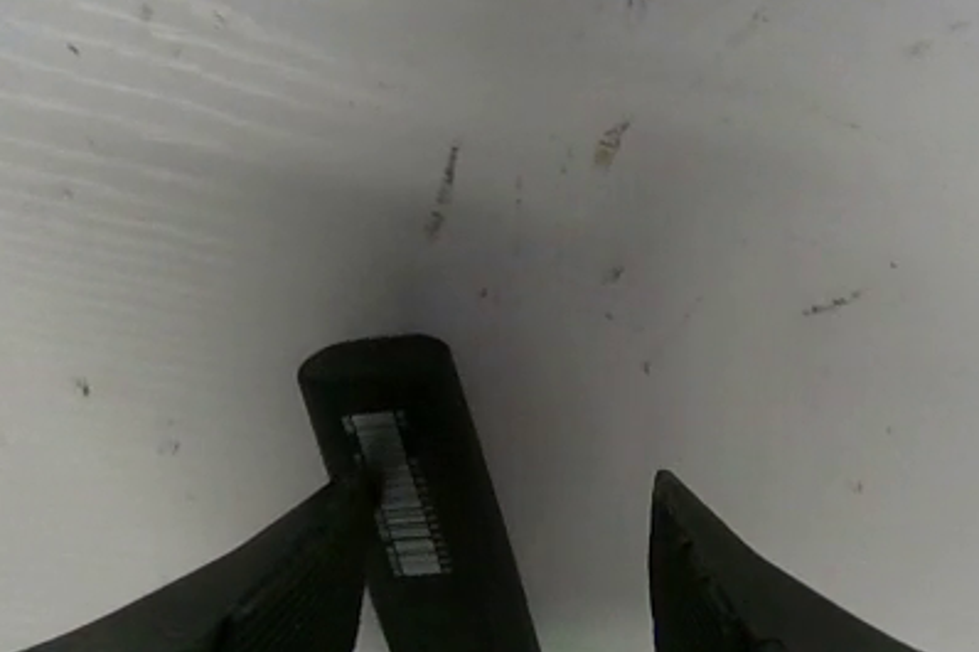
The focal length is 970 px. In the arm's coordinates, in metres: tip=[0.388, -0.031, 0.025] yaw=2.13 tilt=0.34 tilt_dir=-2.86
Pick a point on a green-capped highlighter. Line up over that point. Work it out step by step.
Green-capped highlighter: pixel (429, 557)
Where the gripper would land: (500, 429)
Offset right in the image ≈ -0.013 m
Offset up in the image ≈ -0.015 m
Image right, in the arm's axes = (cos(yaw), sin(yaw)) = (cos(2.13), sin(2.13)) = (-0.531, 0.848)
Image up, in the arm's axes = (-sin(yaw), cos(yaw)) = (-0.848, -0.531)
Move = offset right × image right + offset up × image up = -0.013 × (-0.531, 0.848) + (-0.015) × (-0.848, -0.531) = (0.020, -0.003) m
New position = tip + move = (0.388, -0.031) + (0.020, -0.003) = (0.408, -0.034) m
Length of the move = √(0.020² + (-0.003)²) = 0.02022 m
Lined up already (within 0.02 m)? 0.02022 ≥ 0.02, so no
